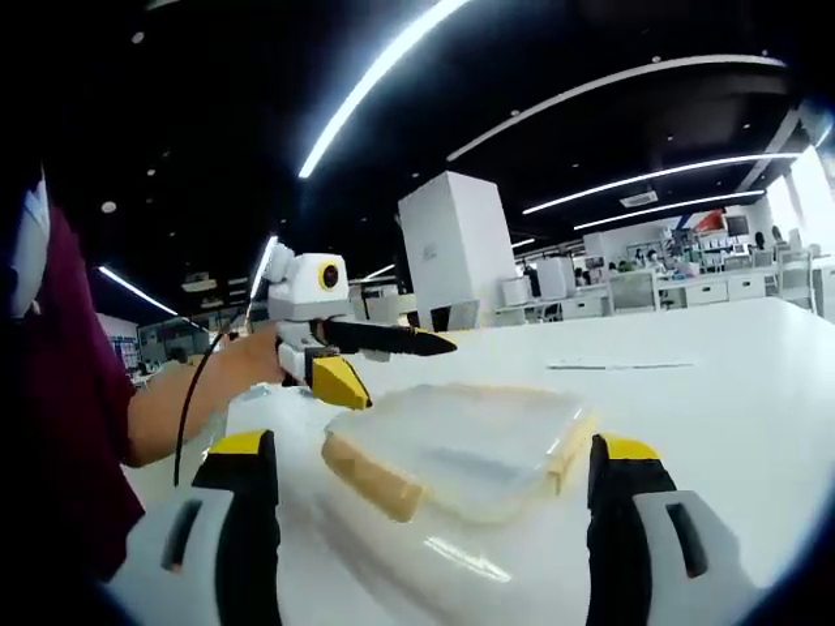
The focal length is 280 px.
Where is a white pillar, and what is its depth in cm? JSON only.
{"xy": [459, 253], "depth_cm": 328.4}
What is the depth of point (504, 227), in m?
3.82
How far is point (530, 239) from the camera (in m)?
5.66
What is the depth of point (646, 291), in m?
1.69
